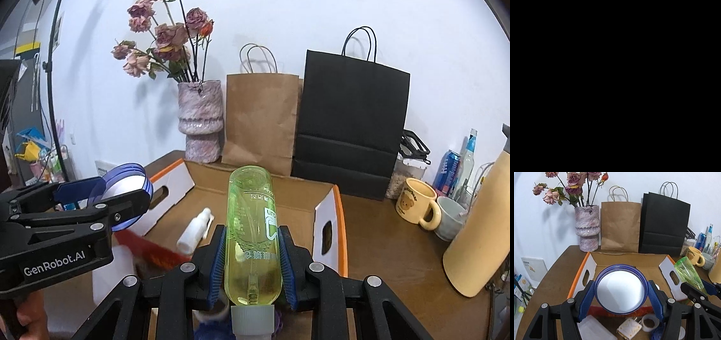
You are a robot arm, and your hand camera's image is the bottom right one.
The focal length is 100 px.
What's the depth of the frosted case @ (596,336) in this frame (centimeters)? 13.7 centimeters
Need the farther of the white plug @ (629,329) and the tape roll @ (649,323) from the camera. the tape roll
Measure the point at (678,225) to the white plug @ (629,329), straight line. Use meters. 0.497 meters
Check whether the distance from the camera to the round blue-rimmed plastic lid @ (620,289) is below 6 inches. yes
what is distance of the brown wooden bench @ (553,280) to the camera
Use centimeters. 30.4 centimeters
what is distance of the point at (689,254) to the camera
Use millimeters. 434 millimeters
